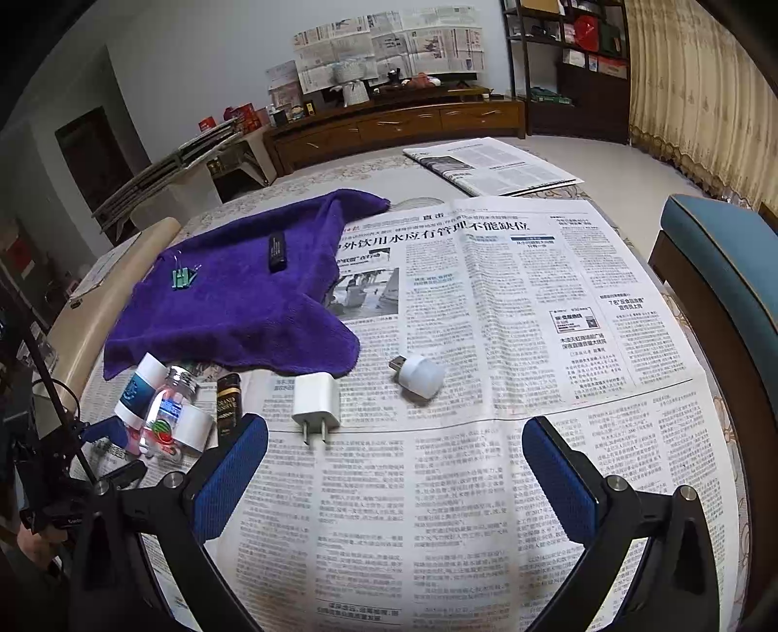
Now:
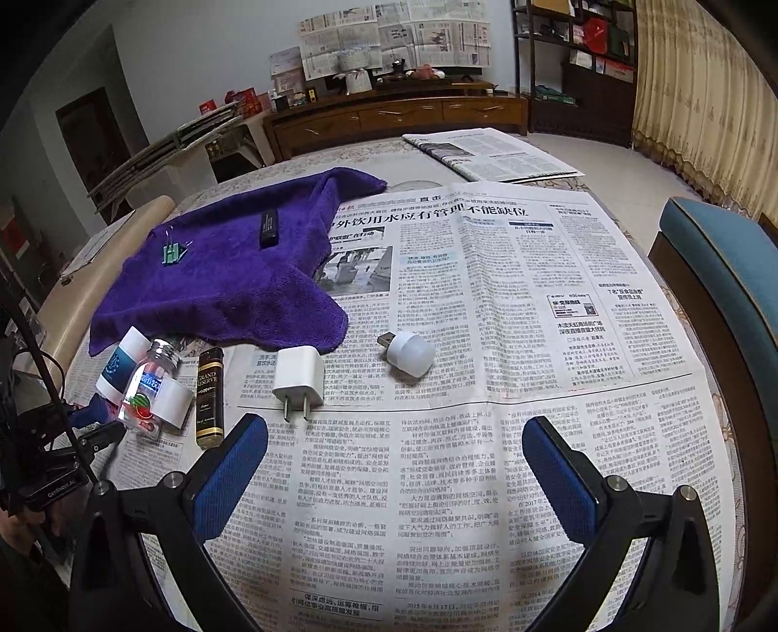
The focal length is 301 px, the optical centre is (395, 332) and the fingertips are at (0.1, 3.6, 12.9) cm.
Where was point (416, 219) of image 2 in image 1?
[421, 239]
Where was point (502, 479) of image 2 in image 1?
[509, 491]
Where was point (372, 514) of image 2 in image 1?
[389, 527]
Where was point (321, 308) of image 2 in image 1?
[334, 334]
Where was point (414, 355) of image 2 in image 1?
[424, 378]
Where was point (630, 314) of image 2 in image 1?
[631, 324]
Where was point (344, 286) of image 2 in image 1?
[353, 309]
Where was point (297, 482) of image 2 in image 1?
[318, 500]
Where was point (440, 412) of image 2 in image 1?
[450, 430]
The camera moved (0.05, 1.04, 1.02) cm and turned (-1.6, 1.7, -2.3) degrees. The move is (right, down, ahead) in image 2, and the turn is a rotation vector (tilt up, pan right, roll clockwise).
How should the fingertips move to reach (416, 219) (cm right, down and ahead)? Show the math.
Same point in image 1: (421, 239)
Lens distortion: too large to triangulate
Estimated depth ~ 29.2 cm
Right of the camera ~ 2.2 cm
Down from the camera ~ -11.5 cm
Offset = (right, down, depth) - fingertips = (2.2, -11.5, 29.2) - (0.1, 3.6, 12.9) = (2.1, -15.1, 16.3) cm
Would the fingertips close on that exact spot? no
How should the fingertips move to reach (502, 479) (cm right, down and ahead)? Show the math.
Same point in image 1: (509, 491)
Lens distortion: too large to triangulate
Estimated depth ~ 13.7 cm
Right of the camera ~ 5.6 cm
Down from the camera ~ 7.7 cm
Offset = (right, down, depth) - fingertips = (5.6, 7.7, 13.7) - (0.1, 3.6, 12.9) = (5.5, 4.1, 0.8) cm
Would the fingertips close on that exact spot? no
